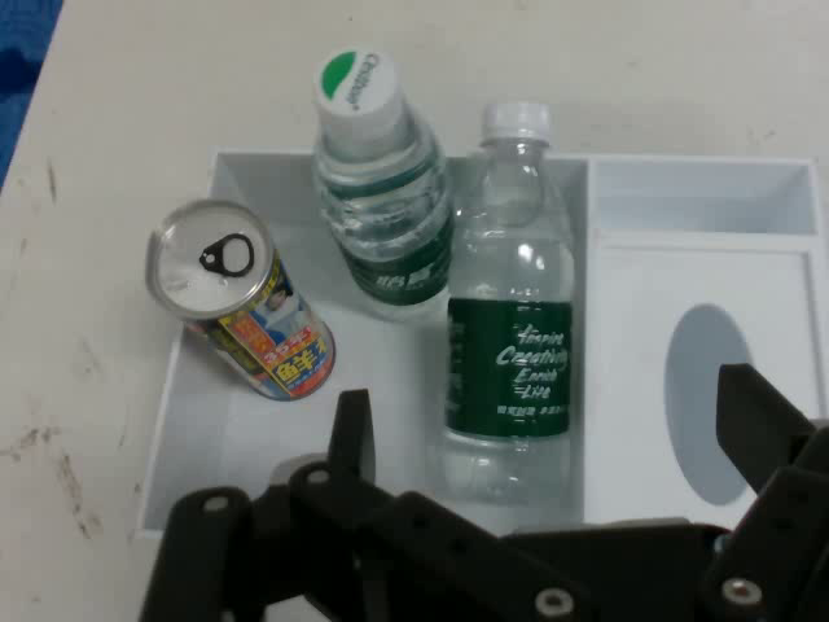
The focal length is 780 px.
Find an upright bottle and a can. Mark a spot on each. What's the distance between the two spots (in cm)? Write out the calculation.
Upright bottle: at (386, 195), depth: about 30.7 cm
Can: at (242, 318), depth: about 32.4 cm
Gap across the image: about 7.7 cm
Depth gap = 32.4 - 30.7 = 1.7 cm
Distance = sqrt(gap across the image^2 + depth gap^2) = sqrt(7.7^2 + 1.7^2) = 7.9 cm
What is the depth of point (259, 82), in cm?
52.3
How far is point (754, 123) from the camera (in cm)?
47.6
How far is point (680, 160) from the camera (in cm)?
41.5
